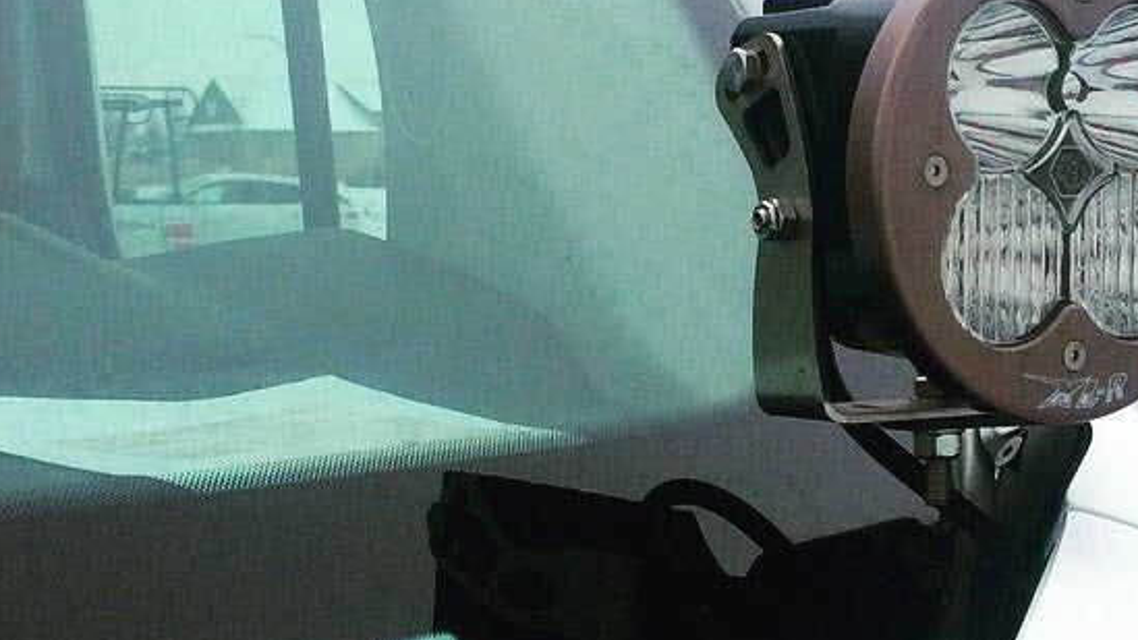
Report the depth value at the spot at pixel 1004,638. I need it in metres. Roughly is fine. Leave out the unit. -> 0.87
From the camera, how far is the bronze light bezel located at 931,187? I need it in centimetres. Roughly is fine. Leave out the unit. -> 73
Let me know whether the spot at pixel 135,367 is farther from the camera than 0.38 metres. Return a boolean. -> true
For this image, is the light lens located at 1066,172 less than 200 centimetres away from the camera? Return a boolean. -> true
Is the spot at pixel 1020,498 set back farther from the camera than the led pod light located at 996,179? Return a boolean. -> true
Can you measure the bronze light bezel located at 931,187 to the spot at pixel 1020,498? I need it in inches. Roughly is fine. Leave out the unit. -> 7
